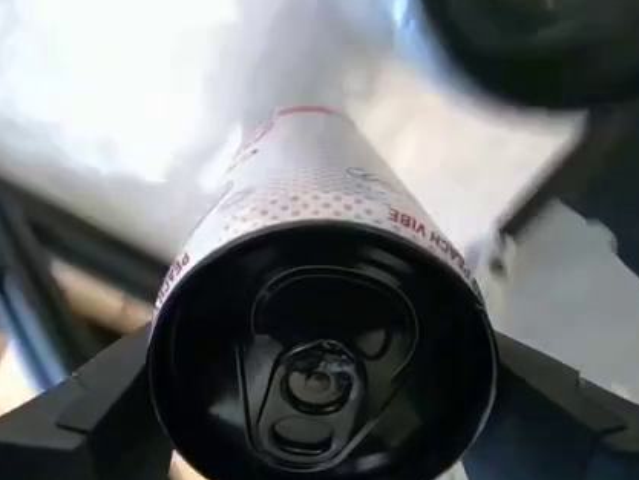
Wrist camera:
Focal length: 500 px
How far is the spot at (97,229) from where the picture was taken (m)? 0.256 meters, roughly.
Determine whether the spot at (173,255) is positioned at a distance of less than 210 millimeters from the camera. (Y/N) N
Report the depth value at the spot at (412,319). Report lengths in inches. Estimated at 3.1 inches.
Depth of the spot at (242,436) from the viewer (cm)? I'd estimate 8.3 centimeters.
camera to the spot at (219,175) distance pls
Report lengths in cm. About 24.9 centimeters from the camera.
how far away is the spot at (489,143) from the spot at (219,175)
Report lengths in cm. roughly 13.5 centimeters
